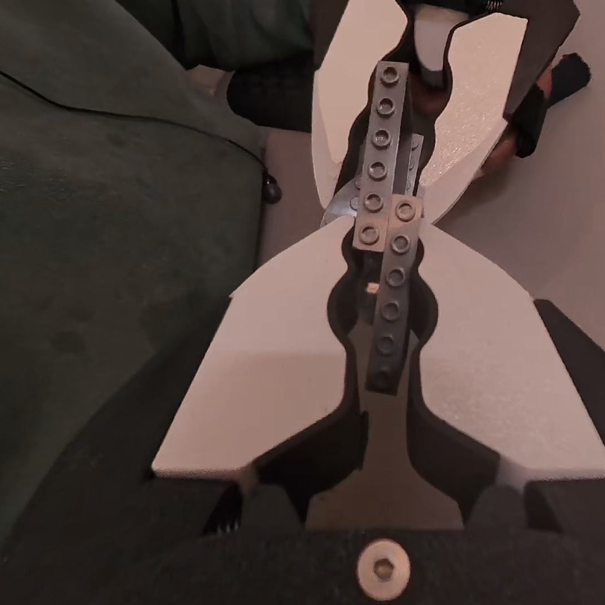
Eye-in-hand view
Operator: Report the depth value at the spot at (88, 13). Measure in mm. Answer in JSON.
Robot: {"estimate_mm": 282}
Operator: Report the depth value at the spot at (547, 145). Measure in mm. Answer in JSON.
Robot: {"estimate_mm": 219}
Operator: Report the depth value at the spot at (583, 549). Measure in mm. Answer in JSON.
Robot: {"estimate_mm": 50}
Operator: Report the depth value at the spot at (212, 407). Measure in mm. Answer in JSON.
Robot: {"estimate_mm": 78}
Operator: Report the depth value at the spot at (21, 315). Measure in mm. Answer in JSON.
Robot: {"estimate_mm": 224}
